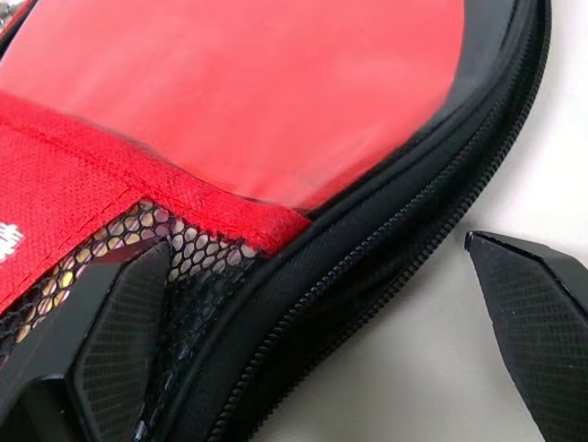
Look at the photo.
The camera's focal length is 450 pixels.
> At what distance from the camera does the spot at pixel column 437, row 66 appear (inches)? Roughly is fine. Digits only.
4
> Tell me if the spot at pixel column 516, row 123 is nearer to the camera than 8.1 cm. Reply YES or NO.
NO
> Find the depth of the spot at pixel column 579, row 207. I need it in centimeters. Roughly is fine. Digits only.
11
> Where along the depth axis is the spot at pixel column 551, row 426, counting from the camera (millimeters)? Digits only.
75
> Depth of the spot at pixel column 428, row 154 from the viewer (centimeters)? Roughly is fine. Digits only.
10
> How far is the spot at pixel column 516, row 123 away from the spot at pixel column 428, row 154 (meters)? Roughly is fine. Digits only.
0.03
